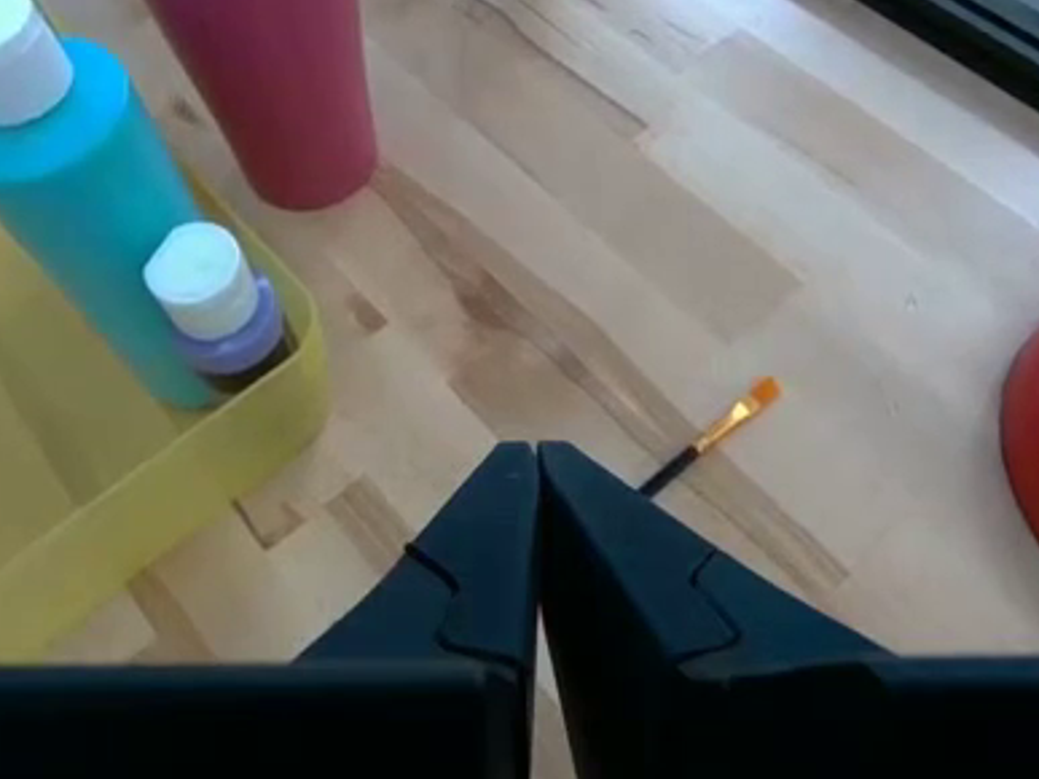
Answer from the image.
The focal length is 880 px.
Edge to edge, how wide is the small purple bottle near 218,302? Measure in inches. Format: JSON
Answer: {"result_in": 1.0}
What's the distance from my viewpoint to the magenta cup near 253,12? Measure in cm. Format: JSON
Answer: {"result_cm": 26.9}
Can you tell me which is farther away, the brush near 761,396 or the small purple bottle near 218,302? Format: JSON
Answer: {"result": "brush"}
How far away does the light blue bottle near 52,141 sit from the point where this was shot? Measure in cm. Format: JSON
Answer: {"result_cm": 21.0}
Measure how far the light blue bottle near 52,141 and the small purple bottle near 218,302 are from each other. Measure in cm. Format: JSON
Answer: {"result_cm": 5.6}
